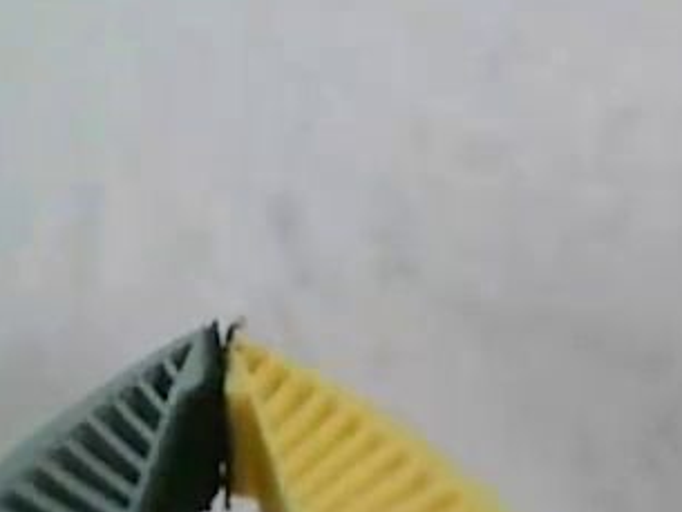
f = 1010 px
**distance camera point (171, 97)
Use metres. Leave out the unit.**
0.22

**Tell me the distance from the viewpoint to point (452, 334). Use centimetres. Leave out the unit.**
19

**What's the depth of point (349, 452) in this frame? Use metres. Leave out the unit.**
0.11

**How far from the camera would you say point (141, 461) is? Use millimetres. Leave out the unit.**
103

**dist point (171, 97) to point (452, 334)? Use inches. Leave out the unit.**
3

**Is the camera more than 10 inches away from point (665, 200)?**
No

